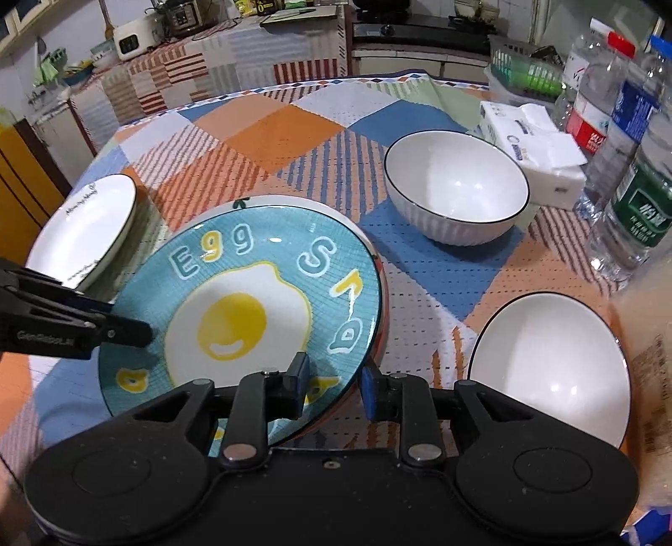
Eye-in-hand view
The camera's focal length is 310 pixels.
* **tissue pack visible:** 1
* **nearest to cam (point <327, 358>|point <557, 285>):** point <327, 358>
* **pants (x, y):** no pants visible
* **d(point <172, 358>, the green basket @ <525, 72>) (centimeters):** 50.1
